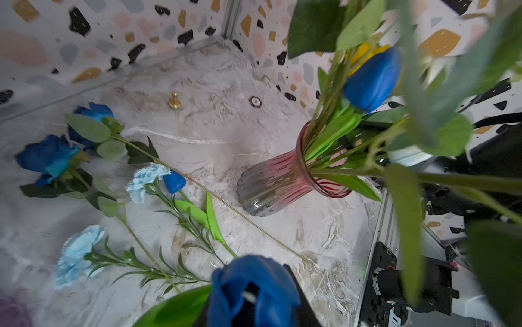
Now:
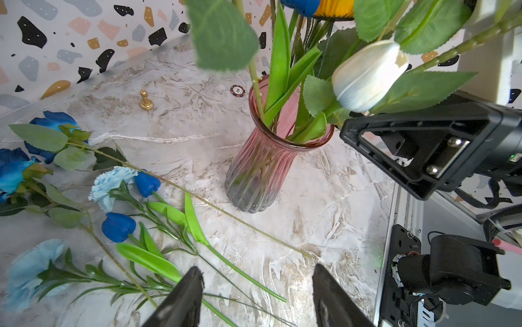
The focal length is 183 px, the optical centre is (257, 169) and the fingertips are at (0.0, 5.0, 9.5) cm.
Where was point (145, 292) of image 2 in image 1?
[170, 279]
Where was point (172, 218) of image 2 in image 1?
[194, 216]
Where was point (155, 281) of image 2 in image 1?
[182, 270]
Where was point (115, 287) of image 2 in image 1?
[147, 272]
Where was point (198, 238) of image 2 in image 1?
[216, 236]
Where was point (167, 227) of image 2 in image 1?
[189, 224]
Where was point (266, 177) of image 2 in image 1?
[281, 191]
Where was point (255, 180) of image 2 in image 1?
[271, 191]
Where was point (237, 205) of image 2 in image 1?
[250, 209]
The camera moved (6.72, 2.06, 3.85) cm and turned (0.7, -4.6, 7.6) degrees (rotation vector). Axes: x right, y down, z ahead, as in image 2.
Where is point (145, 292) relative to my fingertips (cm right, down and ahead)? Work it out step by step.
Same point in image 1: (170, 279)
Lens distortion: small
With the camera's turn undone = (170, 279) rotated by (-0.7, 4.6, -7.6) degrees = (202, 288)
Disparity in x = 202 − 145 = 57 px
Pixels from centre = 202 − 257 = -55 px
Depth = (focal length × move right − pixels from centre × move ahead) ÷ disparity = (183 × 6.72 − (-55) × 3.85) ÷ 57 = (1229.76 − (-211.75)) ÷ 57 = 1441.51 ÷ 57 = 25.3 cm
Right of the camera ≈ -15.6 cm
Down from the camera ≈ 15.9 cm
Offset = (right, down, depth) − fingertips = (-15.6, 15.9, 25.3) − (0.0, 5.0, 9.5) = (-15.6, 10.9, 15.8) cm
If I closed now, would that point be between the fingertips? no
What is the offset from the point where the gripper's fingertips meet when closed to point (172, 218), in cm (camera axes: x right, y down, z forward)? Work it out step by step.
Same point in image 1: (194, 216)
Lens distortion: small
With the camera's turn undone = (194, 216) rotated by (-0.7, 4.6, -7.6) degrees = (217, 224)
Disparity in x = 217 − 172 = 45 px
Pixels from centre = 217 − 257 = -40 px
Depth = (focal length × move right − pixels from centre × move ahead) ÷ disparity = (183 × 6.72 − (-40) × 3.85) ÷ 45 = (1229.76 − (-154)) ÷ 45 = 1383.76 ÷ 45 = 30.8 cm
Right of the camera ≈ -14.3 cm
Down from the camera ≈ 7.6 cm
Offset = (right, down, depth) − fingertips = (-14.3, 7.6, 30.8) − (0.0, 5.0, 9.5) = (-14.3, 2.6, 21.3) cm
If I closed now, would that point be between the fingertips? no
